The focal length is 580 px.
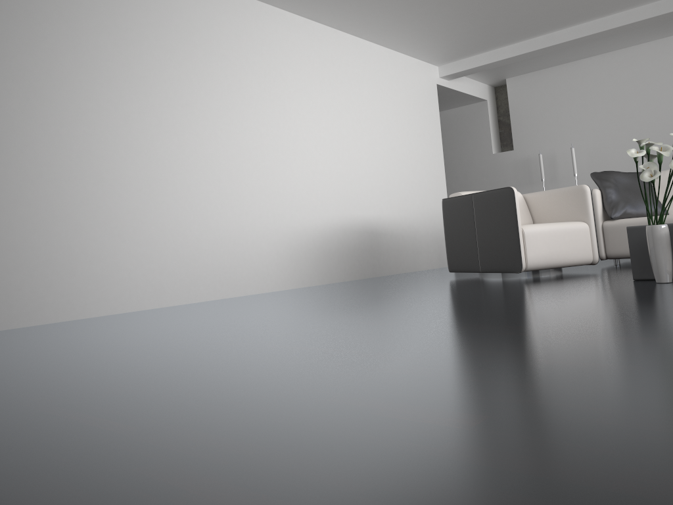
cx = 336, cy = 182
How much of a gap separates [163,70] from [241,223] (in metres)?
1.30

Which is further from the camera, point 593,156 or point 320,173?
point 593,156

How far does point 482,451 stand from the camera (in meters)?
0.85

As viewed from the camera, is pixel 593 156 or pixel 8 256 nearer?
pixel 8 256

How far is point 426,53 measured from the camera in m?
6.78

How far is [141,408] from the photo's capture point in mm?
1249

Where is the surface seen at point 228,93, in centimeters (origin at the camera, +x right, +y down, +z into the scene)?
(-87, -72, 464)

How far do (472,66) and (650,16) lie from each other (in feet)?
6.41

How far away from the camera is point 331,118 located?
5590mm

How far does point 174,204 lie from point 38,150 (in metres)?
0.98

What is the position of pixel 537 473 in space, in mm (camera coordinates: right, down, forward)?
(264, 381, 760)

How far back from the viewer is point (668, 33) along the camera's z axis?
6.70 m

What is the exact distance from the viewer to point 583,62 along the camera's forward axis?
7.45 meters

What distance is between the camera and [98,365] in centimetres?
183

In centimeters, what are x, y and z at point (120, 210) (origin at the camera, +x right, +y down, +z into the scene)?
(-142, 18, 381)

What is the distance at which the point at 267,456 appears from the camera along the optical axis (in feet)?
2.95

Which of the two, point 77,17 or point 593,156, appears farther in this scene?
point 593,156

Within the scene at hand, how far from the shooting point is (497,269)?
425 cm

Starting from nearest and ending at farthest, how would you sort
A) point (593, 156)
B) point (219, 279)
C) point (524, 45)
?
point (219, 279)
point (524, 45)
point (593, 156)

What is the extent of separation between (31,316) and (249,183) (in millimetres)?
1886

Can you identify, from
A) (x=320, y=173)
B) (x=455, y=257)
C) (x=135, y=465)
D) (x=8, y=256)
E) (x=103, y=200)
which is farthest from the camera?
(x=320, y=173)

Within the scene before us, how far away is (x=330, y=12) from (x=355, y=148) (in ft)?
4.37

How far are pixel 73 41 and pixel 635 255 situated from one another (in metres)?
3.70
